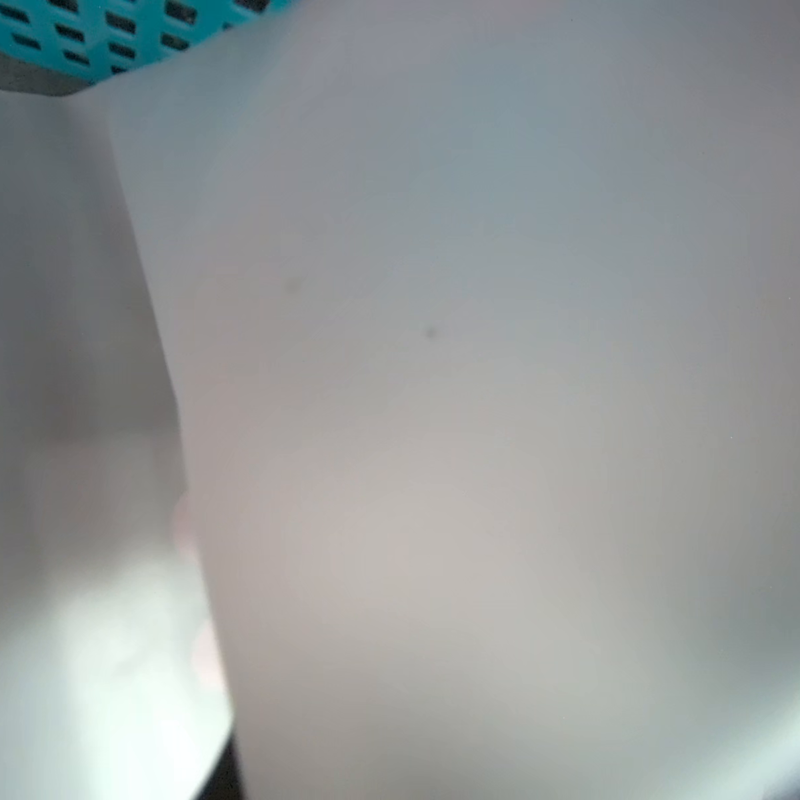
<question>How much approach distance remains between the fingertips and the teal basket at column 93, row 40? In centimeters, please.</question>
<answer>8.3cm.</answer>
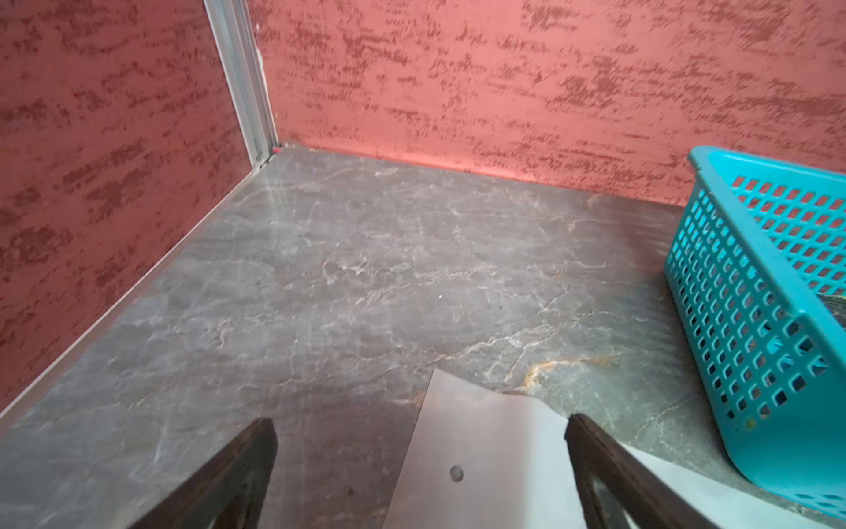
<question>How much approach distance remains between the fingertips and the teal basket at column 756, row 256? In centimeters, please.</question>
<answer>8.4cm.</answer>
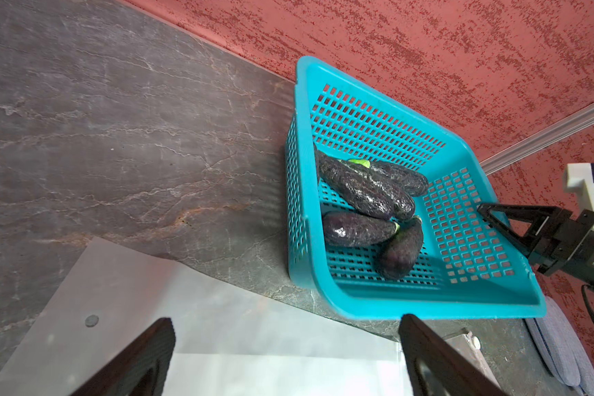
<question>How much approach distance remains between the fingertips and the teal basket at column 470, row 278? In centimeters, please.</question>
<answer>19.5cm.</answer>
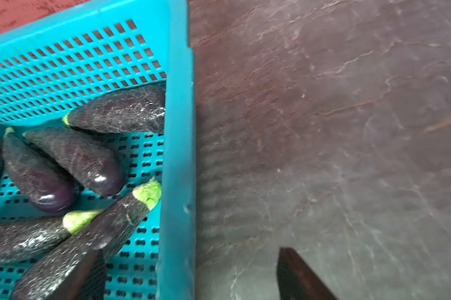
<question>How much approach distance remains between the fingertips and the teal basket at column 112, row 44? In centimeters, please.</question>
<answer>15.9cm.</answer>
